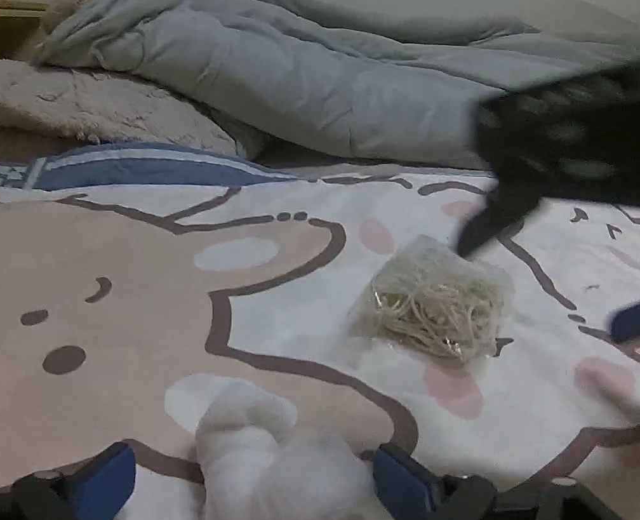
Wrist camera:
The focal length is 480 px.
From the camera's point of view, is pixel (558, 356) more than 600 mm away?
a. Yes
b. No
b
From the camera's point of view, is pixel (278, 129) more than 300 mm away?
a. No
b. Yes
b
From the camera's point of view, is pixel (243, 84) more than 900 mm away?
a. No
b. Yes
a
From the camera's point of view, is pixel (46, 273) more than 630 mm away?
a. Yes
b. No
b
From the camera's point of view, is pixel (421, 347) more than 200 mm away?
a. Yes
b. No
a
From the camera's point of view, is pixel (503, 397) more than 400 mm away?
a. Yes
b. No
b
